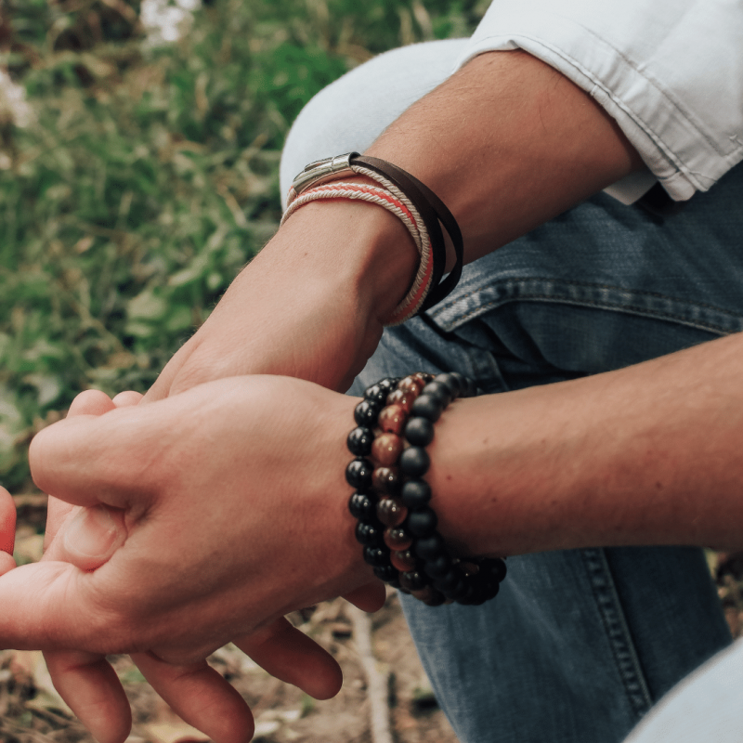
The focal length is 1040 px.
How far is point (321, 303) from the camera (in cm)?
32.8
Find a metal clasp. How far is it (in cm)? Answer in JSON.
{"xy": [322, 171], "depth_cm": 35.5}
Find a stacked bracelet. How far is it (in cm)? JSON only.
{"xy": [409, 491], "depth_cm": 28.4}
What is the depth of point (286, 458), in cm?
29.7
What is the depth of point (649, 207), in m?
0.368
